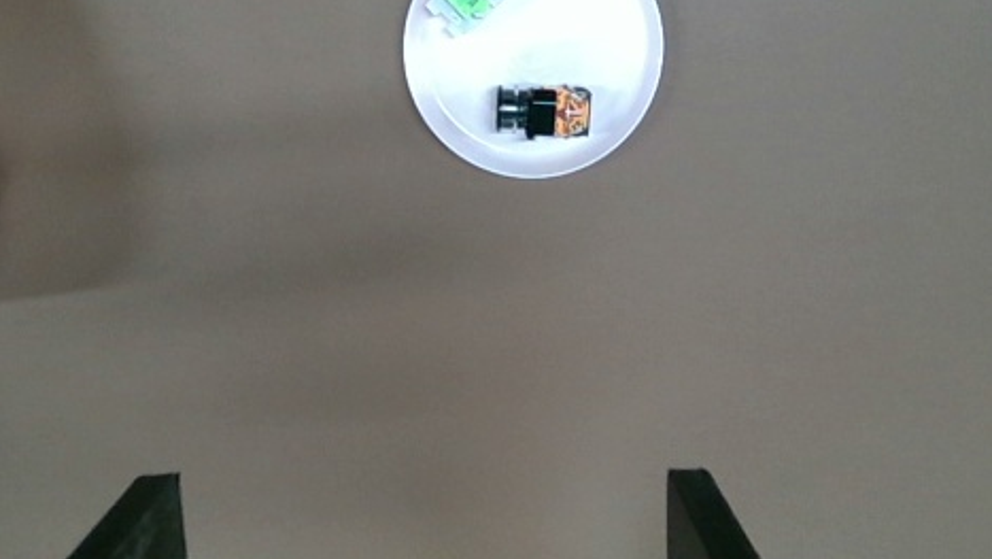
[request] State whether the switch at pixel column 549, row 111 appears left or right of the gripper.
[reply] right
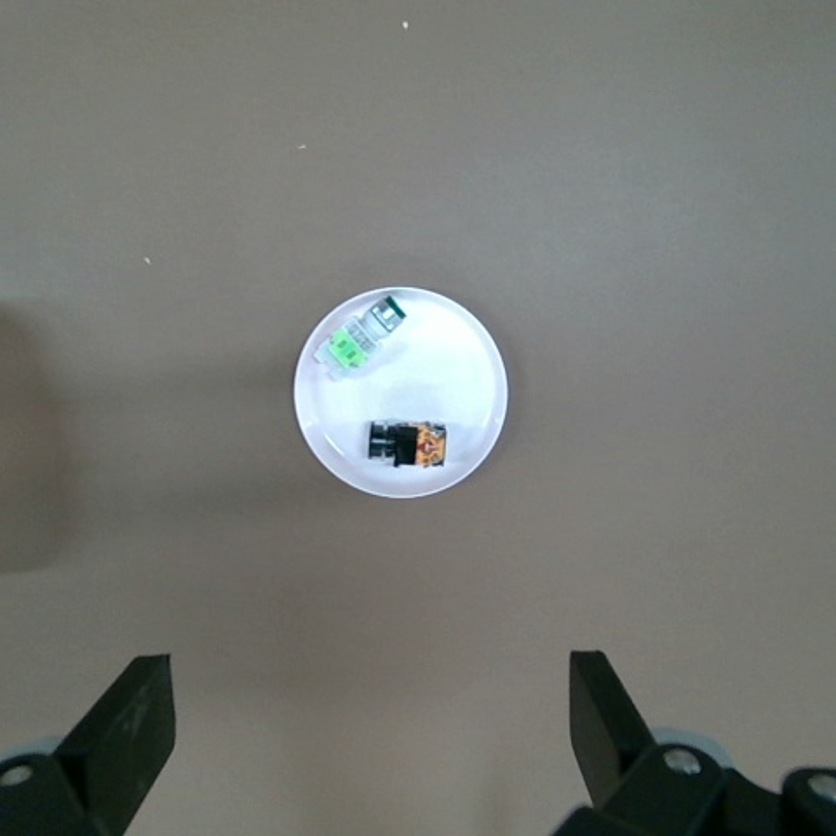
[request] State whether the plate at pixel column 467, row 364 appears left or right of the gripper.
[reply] right
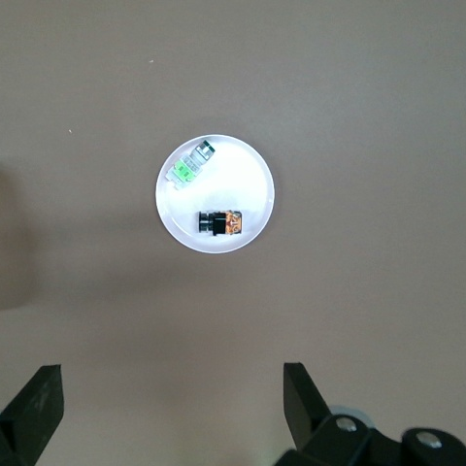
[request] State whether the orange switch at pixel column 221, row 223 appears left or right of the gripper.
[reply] right
